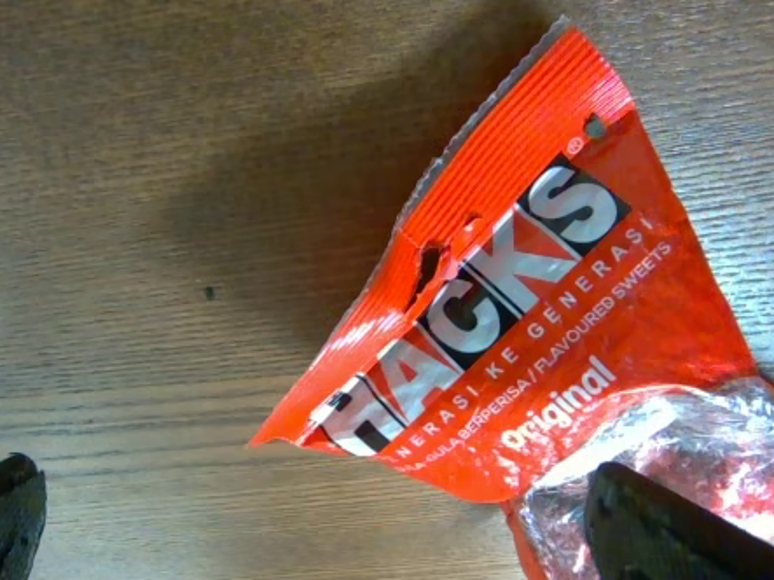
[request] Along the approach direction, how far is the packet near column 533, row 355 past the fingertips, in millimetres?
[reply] 41
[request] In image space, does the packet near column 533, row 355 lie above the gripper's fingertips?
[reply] yes
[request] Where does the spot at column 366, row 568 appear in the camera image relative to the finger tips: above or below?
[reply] below
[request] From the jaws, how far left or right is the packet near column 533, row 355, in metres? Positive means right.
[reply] 0.051
